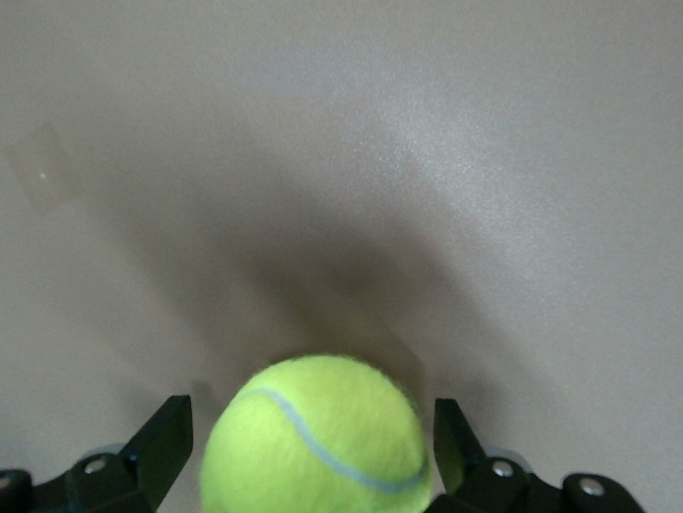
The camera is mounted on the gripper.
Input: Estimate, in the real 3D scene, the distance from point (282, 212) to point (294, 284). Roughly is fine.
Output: Somewhere around 1 inch.
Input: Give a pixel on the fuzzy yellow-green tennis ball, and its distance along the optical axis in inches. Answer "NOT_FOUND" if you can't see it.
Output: (318, 438), 5 inches
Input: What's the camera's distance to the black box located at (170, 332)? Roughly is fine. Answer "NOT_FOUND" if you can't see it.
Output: NOT_FOUND
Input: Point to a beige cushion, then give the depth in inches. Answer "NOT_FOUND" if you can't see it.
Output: NOT_FOUND
